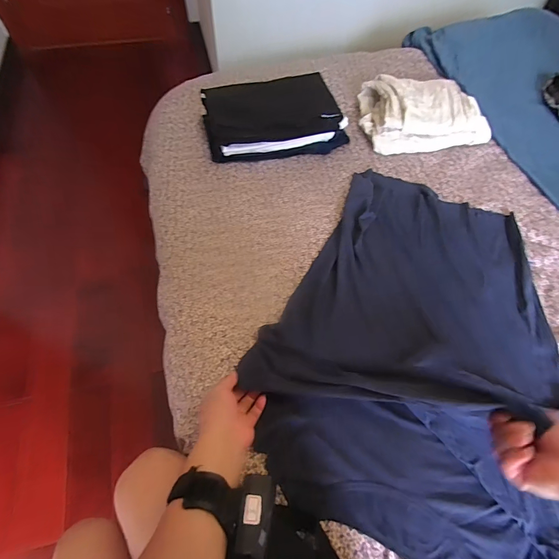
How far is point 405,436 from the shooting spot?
485 millimetres

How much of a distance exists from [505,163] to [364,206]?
38.3 centimetres

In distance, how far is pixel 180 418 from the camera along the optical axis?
0.549 m

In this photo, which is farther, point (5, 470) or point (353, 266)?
point (5, 470)

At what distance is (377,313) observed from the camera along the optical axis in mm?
569

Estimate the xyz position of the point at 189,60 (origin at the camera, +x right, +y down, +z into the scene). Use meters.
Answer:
(-0.515, -1.247, 1.916)

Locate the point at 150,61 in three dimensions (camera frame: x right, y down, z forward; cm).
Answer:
(-69.8, -118.5, 182.9)

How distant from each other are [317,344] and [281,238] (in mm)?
228

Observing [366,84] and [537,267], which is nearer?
[537,267]

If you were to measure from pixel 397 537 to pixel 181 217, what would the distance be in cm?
62.4

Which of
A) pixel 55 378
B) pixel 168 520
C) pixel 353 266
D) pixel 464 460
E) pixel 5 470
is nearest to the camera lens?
pixel 168 520

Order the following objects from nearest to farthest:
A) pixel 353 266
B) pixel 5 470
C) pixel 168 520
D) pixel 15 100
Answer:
pixel 168 520
pixel 353 266
pixel 5 470
pixel 15 100

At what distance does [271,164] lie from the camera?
755mm

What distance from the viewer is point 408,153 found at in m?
0.778

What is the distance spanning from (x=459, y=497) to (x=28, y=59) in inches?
91.18

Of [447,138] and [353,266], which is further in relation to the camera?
[447,138]

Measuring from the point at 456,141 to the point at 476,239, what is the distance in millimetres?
277

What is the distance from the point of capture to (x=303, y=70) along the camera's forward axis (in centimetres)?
91.8

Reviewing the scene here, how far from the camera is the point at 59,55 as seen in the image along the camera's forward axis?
64.49 inches

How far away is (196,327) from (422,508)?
41.6 cm

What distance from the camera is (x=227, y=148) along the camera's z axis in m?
0.702

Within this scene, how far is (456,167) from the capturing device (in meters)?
0.761

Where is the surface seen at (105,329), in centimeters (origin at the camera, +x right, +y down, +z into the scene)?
(-58.4, 16.7, 112.7)
